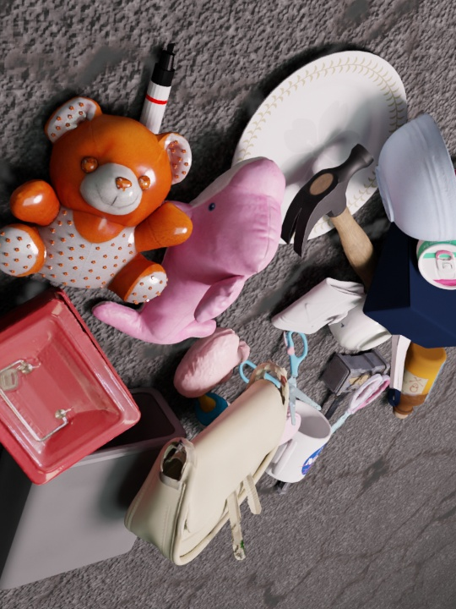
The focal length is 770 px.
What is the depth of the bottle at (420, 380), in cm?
134.8
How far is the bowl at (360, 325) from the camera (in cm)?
111.6
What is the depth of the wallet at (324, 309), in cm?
102.8
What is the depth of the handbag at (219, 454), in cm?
93.9
